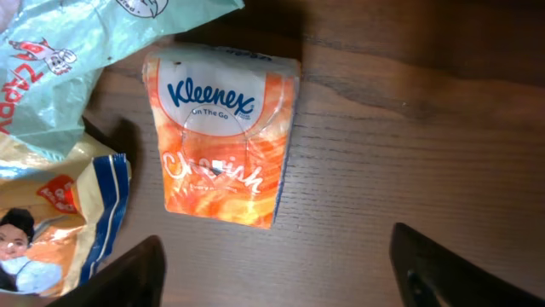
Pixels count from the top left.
Question: Swinging the camera left or right would put the packet at x=69, y=37 farther from the centre of view. Which is it?
Answer: Right

Question: If the packet at x=69, y=37 is the target, is a leftward correction in the camera view the wrong move?
Answer: No

